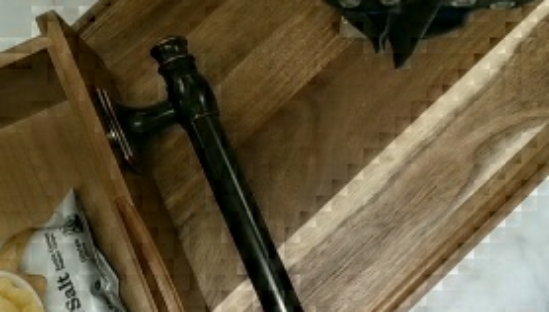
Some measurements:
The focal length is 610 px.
Prompt: What's the camera's distance to the spot at (232, 109) (centimetres)? Number only.
Response: 44.7

Prompt: Depth estimate for the rounded tray located at (435, 172), please. Measure in centimetres. Number only.
Response: 43.4

Prompt: Checking: how far is the spot at (287, 291) from my camera right now (centimetres)? Number only.
Response: 35.7

Prompt: depth of the spot at (190, 305)
Measure in centimetres. Number only.
Response: 36.8

Prompt: Distance of the spot at (253, 2) from the lens (centimetres)? Number only.
Response: 45.8

Prompt: Depth reading at the spot at (234, 117) (centimetres)? Number only.
Response: 44.6

Prompt: Depth estimate for the spot at (255, 113), please. Measure in centimetres. Number only.
Response: 44.6

